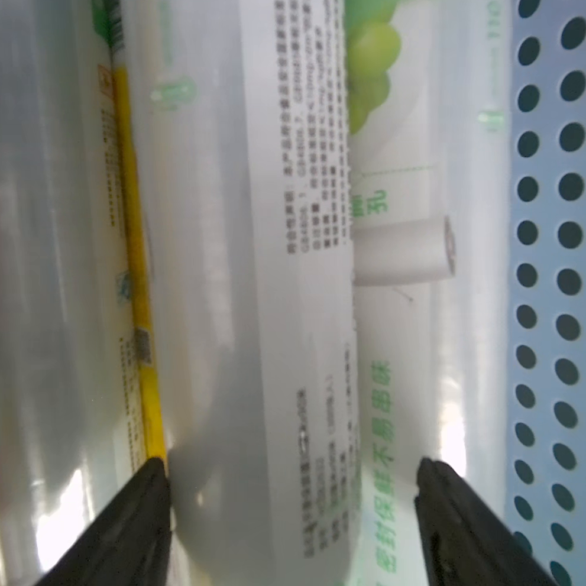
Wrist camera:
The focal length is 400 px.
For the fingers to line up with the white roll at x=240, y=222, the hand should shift 0.011 m to the left.
